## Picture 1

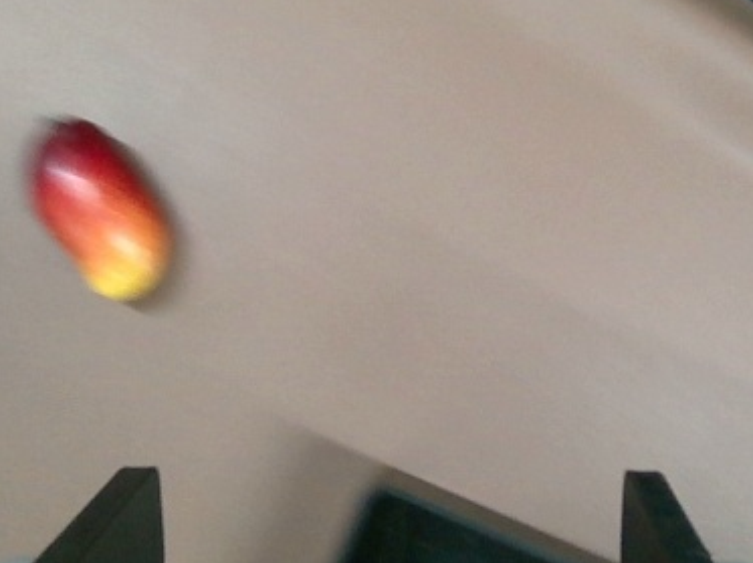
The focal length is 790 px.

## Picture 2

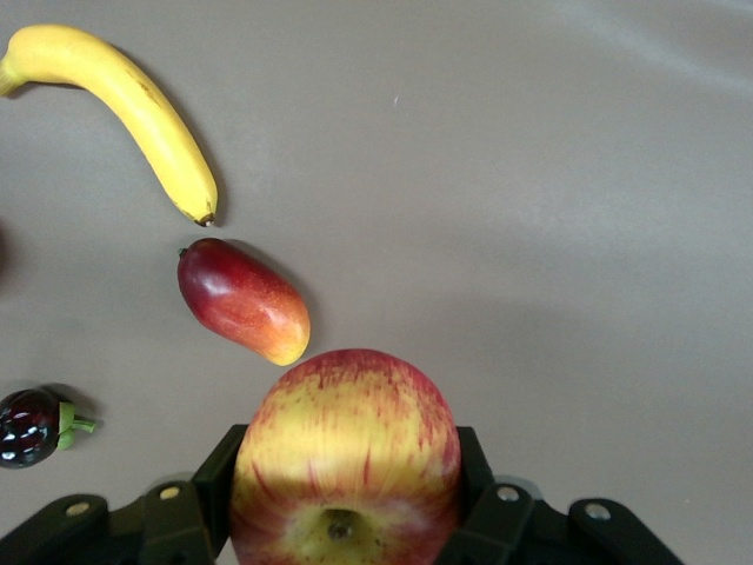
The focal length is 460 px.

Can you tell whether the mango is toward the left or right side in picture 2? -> left
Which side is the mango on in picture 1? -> left
